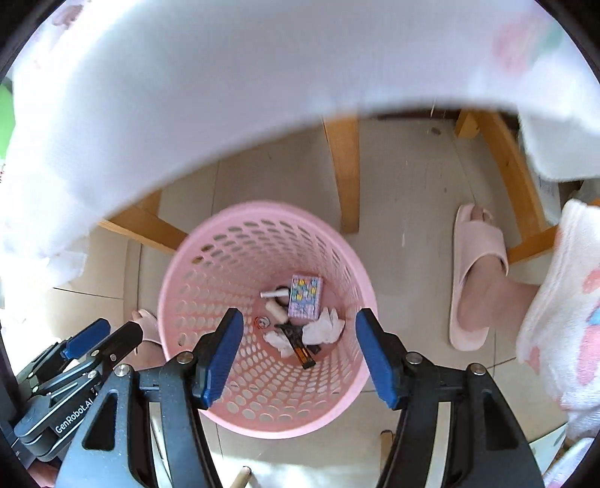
Camera distance of the pink perforated wastebasket at (195, 270)?
approx. 10.6 in
Quick one: depth of the white tablecloth at (225, 75)?
approx. 1.0 in
Say which is more distant from the camera: the point at (282, 239) or the patterned box at (305, 296).
the patterned box at (305, 296)
From the camera's point of view, is the point at (138, 161) or the tiled floor at (405, 210) farther away?
the tiled floor at (405, 210)
What's the distance from my viewpoint to the point at (430, 297)?
approx. 14.2 in
What's the camera depth reading for the point at (322, 234)?
approx. 8.3 in
Depth to the point at (380, 286), please.
approx. 15.2 in
i need the depth for the point at (490, 324)
approx. 9.0 in
